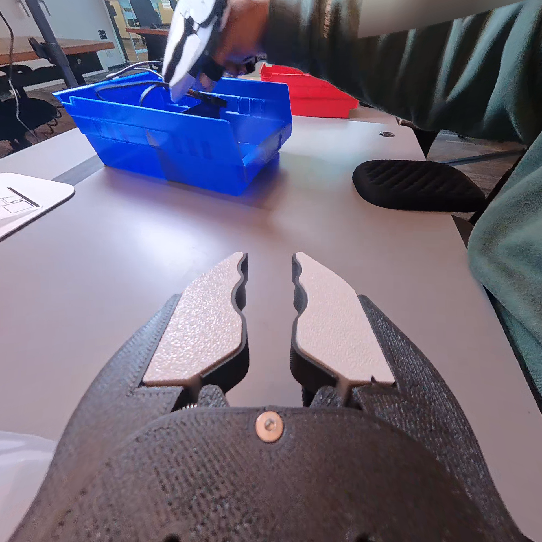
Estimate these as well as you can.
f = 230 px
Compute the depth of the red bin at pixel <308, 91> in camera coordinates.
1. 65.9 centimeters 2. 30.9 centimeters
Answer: 1.
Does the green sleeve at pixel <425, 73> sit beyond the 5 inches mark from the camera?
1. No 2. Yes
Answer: 2.
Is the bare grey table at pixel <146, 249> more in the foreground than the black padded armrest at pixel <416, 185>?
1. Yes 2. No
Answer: 1.
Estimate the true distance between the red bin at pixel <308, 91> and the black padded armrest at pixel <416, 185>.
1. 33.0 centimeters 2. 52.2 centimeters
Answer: 2.
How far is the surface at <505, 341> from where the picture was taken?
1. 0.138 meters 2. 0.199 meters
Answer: 2.
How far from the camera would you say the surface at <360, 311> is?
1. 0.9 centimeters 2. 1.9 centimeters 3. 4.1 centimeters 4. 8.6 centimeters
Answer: 4.
